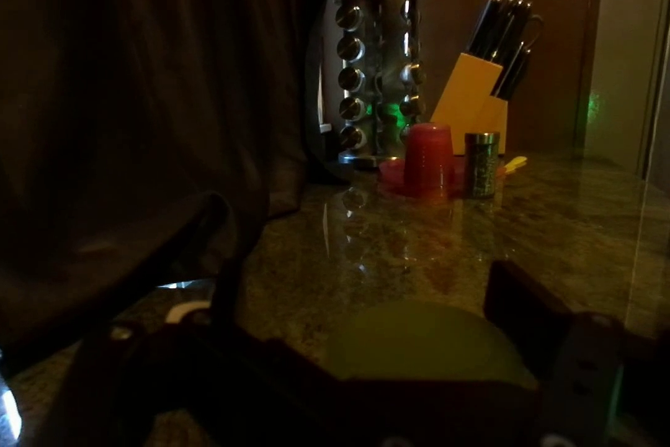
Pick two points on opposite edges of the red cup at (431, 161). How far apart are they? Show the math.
Real size ~ 7.1 cm
Endpoints: (404, 160), (454, 162)
Size in pixels = sqrt((454 - 404)**2 + (162 - 160)**2) = 50 px
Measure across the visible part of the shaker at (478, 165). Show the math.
Real size ~ 4.1 cm
Endpoints: (465, 165), (496, 165)
Size in pixels = 496 - 465 = 31 px
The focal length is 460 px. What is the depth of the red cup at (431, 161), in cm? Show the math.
Depth = focal length * real size / size in pixels = 460 * 7.1 / 50 = 65.3 cm
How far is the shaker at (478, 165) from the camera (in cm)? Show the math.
Depth = focal length * real size / size in pixels = 460 * 4.1 / 31 = 60.8 cm
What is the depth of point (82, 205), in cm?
40.4
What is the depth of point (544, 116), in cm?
101.5
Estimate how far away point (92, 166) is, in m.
0.431
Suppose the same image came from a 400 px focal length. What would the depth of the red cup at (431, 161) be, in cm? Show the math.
Depth = focal length * real size / size in pixels = 400 * 7.1 / 50 = 56.8 cm
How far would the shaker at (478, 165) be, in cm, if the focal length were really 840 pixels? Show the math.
Depth = focal length * real size / size in pixels = 840 * 4.1 / 31 = 111.1 cm
